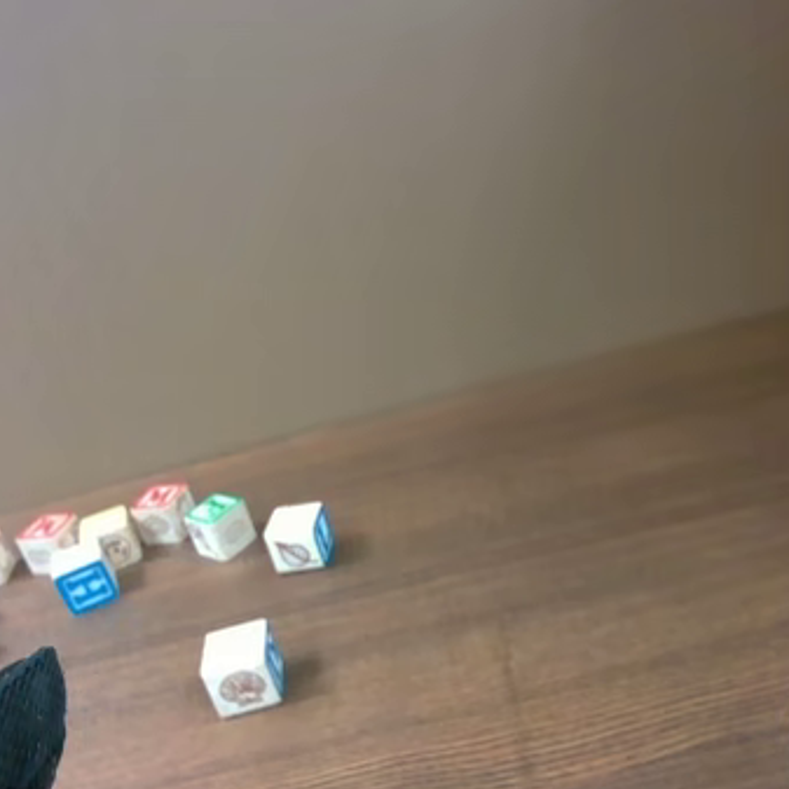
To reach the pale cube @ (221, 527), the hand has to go left.
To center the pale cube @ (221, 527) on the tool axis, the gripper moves 13.6 cm to the left and 19.4 cm down.
